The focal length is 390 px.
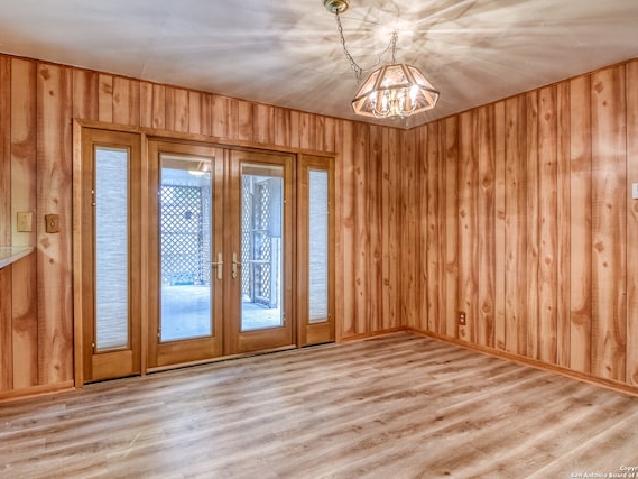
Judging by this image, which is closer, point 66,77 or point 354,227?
point 66,77

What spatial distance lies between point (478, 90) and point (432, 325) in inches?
104

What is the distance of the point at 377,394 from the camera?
3.05 meters

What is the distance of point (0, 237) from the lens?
2.83 metres

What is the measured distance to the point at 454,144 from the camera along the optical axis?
4.45 metres

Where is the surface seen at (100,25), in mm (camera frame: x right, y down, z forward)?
(-1405, -1375, 2488)

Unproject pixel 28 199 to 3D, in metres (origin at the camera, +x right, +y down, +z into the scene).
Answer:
(-2.22, -0.31, 2.95)

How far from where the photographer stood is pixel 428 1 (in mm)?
2306

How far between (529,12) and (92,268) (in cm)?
361

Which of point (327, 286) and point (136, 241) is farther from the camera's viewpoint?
point (327, 286)

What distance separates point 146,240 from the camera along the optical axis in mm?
3411

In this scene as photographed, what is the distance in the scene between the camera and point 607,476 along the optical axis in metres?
2.05

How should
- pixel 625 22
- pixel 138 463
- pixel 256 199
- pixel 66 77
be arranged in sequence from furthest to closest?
pixel 256 199
pixel 66 77
pixel 625 22
pixel 138 463

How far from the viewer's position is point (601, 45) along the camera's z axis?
285cm

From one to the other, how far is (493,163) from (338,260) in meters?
1.92

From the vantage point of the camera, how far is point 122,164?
10.9ft

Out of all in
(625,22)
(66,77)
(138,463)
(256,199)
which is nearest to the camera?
(138,463)

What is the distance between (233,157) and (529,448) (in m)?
3.27

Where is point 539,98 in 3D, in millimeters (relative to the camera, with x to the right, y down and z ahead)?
(2021, -1294, 3659)

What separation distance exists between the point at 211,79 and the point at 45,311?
231 centimetres

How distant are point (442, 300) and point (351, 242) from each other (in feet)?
4.11

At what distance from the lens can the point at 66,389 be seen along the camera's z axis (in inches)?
121

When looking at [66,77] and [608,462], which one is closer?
[608,462]
